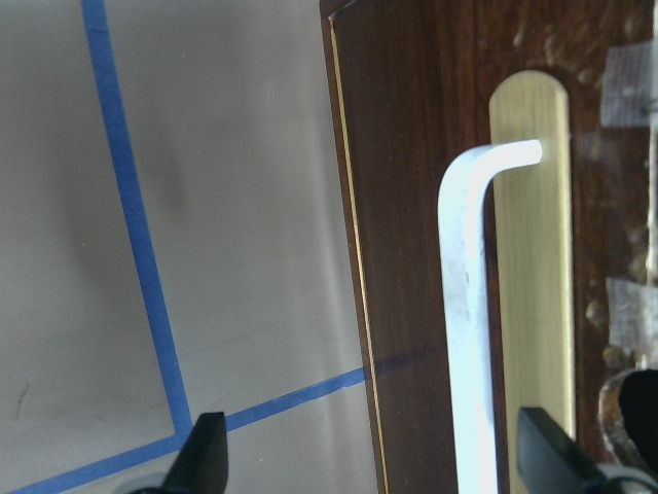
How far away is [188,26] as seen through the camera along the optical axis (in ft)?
0.810

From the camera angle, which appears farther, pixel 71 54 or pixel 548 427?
pixel 71 54

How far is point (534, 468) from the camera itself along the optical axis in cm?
13.4

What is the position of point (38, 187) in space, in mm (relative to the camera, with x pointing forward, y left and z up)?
(226, 139, 29)

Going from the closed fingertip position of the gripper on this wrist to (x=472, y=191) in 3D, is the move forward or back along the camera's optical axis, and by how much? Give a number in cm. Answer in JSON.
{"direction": "back", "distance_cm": 1.9}

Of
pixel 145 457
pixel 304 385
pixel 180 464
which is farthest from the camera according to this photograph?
pixel 304 385

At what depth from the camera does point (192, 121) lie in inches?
9.98

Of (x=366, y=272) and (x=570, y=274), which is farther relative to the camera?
(x=366, y=272)

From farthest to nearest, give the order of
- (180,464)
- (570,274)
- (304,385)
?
(304,385) → (570,274) → (180,464)

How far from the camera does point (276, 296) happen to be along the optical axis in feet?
0.943

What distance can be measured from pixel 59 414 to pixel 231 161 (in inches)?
6.25

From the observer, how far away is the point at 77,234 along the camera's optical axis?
0.236 m

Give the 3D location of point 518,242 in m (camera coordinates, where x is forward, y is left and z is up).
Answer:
(0.161, -0.063, 0.002)

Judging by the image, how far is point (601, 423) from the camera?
150 millimetres

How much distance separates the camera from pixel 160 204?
25.2 cm

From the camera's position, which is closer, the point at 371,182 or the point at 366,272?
the point at 371,182

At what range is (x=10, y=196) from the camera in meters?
0.222

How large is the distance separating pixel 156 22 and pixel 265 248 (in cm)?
13.1

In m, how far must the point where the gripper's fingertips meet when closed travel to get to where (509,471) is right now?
0.070

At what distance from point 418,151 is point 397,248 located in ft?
0.187

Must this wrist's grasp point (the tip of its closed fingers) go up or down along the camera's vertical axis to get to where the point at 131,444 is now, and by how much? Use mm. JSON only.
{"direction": "down", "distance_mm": 49}

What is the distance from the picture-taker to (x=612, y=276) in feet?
0.444

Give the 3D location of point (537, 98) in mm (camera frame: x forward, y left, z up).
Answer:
(145, -62, 46)

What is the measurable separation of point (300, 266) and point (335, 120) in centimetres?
9.0

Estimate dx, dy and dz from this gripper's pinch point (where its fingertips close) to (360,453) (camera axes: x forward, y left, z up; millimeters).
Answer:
(169, -7, -84)

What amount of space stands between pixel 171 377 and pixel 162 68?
165 millimetres
